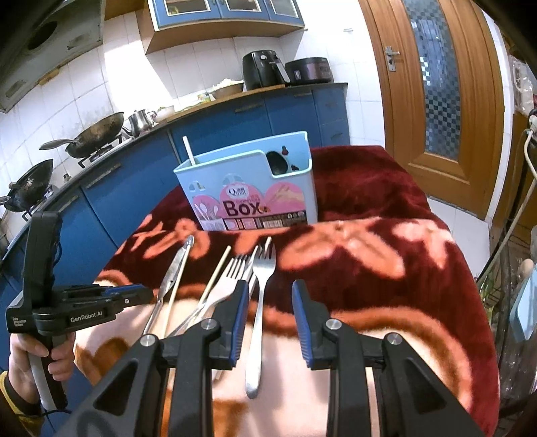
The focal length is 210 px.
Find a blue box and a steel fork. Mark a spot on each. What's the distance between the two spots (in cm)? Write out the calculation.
Blue box: pixel (252, 188), depth ~ 25.1 cm
Steel fork: pixel (260, 303), depth ~ 18.8 cm
Gap across the image ~ 12.2 cm
Depth gap = 25.1 - 18.8 = 6.3 cm
Distance = sqrt(gap across the image**2 + depth gap**2) = sqrt(12.2**2 + 6.3**2) = 13.7 cm
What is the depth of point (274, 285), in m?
0.203
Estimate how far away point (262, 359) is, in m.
0.145
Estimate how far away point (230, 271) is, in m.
0.225
